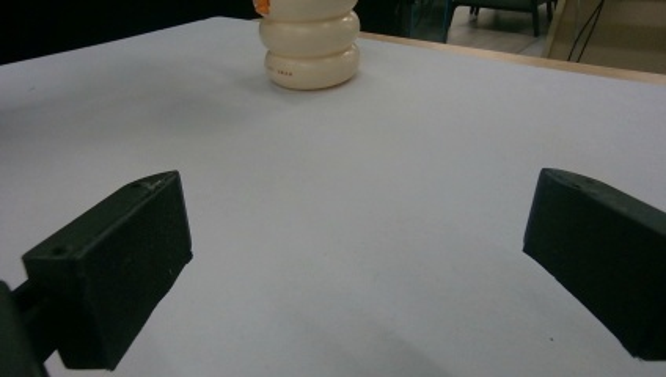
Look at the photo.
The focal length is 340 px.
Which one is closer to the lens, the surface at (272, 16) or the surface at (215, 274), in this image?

the surface at (215, 274)

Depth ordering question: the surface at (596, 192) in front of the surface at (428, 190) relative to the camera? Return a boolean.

true

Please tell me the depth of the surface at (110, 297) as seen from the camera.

6.1 cm

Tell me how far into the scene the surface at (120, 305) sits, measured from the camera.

6.4 cm

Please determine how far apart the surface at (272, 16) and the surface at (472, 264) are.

27.2 cm

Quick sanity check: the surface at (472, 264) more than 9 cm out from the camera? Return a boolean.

true

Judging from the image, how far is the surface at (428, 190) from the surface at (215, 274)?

13.1 cm

